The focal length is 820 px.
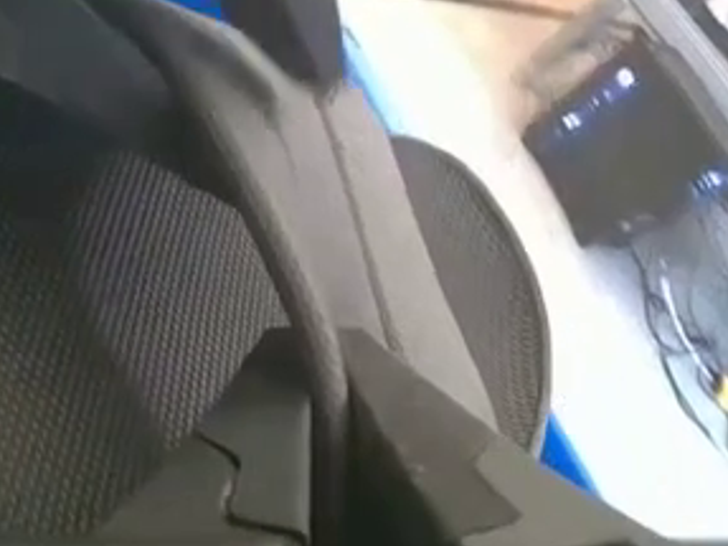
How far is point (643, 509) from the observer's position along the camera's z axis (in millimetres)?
2191

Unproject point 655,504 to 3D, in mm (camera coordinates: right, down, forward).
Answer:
(708, 571, 2230)

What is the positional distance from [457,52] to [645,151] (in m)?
0.722

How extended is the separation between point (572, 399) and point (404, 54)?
117.6cm

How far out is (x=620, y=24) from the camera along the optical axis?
9.486ft

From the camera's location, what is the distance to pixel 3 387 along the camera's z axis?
118 millimetres

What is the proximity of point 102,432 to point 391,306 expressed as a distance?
47 millimetres

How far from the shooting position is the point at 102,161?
13.6cm

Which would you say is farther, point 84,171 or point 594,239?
point 594,239

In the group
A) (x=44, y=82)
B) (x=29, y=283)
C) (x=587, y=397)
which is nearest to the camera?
(x=44, y=82)

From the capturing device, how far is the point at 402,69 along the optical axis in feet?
8.553

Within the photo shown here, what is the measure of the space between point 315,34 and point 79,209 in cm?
5.2

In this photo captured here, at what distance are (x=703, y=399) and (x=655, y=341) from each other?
0.214m

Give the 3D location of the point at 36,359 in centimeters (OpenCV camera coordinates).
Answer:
(-5.0, 1.3, 12.1)

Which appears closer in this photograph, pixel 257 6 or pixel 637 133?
pixel 257 6

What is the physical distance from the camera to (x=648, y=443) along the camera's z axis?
2.362 m

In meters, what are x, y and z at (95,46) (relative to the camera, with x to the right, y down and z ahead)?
(-0.030, -0.025, 0.087)

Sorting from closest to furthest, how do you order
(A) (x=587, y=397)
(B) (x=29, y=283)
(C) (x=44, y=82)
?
1. (C) (x=44, y=82)
2. (B) (x=29, y=283)
3. (A) (x=587, y=397)

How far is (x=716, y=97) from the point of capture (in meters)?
2.636

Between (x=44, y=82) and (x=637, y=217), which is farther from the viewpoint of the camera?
(x=637, y=217)

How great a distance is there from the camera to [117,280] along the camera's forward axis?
13.0 cm

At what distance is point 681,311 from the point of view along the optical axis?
2.822 m

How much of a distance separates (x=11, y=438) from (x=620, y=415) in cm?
236.9
